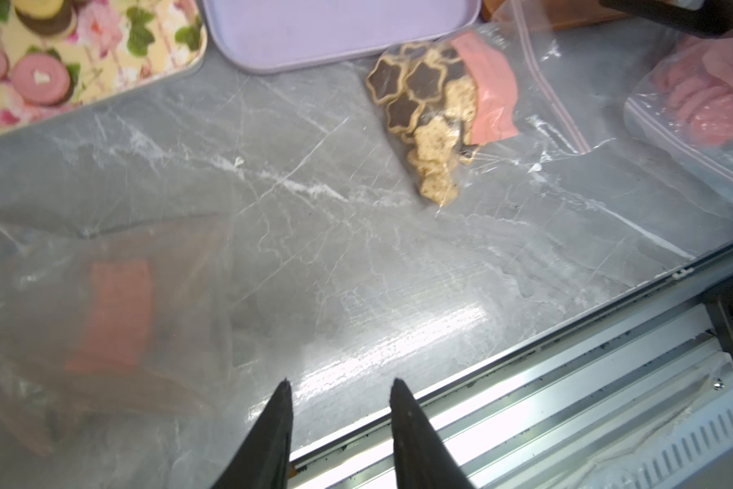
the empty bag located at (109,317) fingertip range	17 centimetres
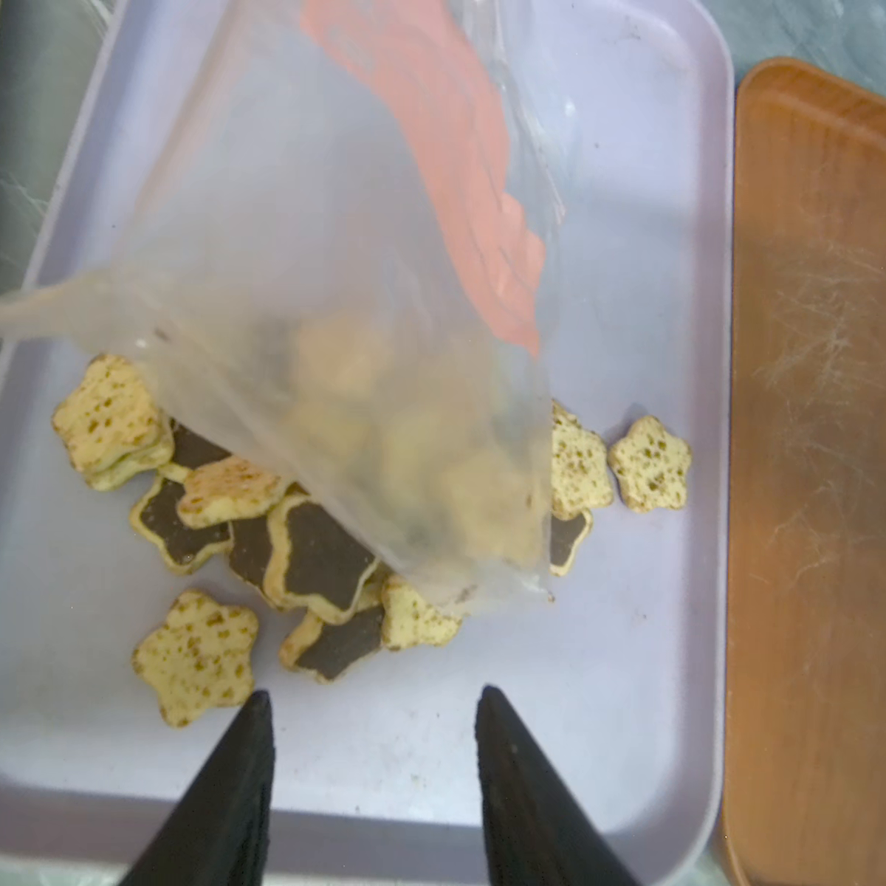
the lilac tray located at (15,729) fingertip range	10 centimetres
